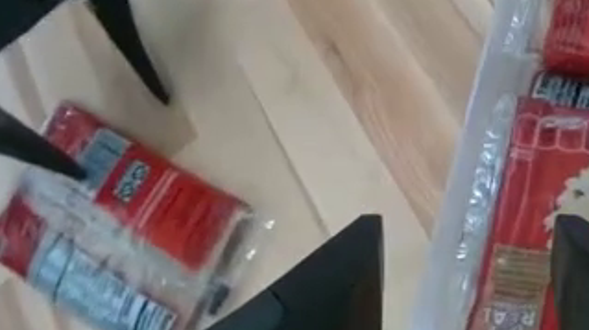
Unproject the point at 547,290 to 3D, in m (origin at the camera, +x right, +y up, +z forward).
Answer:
(0.091, -0.046, 0.205)

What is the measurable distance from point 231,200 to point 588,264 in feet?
0.877

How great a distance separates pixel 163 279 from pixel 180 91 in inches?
4.33

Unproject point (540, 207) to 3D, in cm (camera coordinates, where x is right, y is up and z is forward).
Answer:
(9.1, -1.6, 21.3)

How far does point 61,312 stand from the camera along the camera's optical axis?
388 mm

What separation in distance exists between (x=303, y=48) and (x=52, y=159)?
15.5cm

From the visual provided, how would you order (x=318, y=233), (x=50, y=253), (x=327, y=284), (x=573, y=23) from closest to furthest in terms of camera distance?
(x=327, y=284) → (x=573, y=23) → (x=318, y=233) → (x=50, y=253)

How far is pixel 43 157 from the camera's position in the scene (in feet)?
1.194

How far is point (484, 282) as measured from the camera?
0.718 feet

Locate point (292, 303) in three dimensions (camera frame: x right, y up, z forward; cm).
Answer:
(0.0, -1.6, 7.3)

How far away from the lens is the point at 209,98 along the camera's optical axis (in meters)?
0.362

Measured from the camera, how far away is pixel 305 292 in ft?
0.251

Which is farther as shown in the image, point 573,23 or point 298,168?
point 298,168

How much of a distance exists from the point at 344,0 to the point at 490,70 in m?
0.097

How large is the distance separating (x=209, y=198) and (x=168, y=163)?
0.121 ft

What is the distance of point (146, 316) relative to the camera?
343 millimetres

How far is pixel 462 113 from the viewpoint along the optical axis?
0.283 m

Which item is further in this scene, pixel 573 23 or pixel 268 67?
pixel 268 67

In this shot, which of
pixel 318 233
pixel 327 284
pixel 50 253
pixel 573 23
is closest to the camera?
pixel 327 284

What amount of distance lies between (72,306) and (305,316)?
32.8 centimetres

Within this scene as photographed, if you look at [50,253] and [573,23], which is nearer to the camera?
[573,23]

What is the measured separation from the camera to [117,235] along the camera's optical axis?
1.191 ft

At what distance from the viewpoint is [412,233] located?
0.285 m
